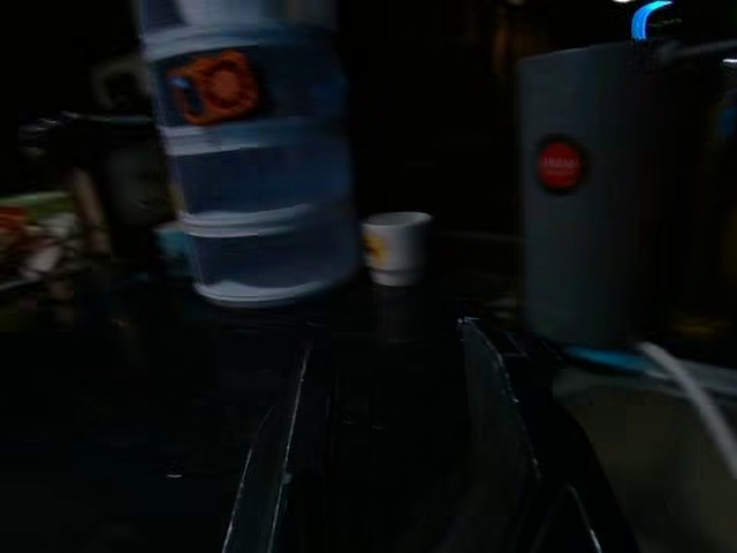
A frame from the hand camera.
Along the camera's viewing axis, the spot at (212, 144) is 0.508 meters out.
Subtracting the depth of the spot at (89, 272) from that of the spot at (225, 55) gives -0.355 meters.
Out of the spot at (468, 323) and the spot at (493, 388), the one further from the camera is the spot at (468, 323).
